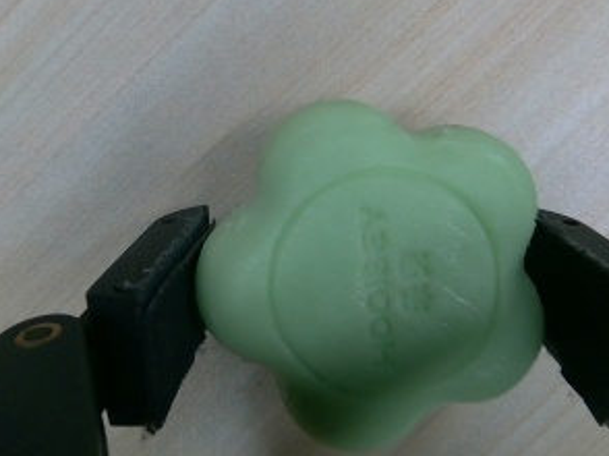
Question: Quick one: is the pale green flower-shaped soap under 0.07 metres wide? (Y/N)
Answer: Y.

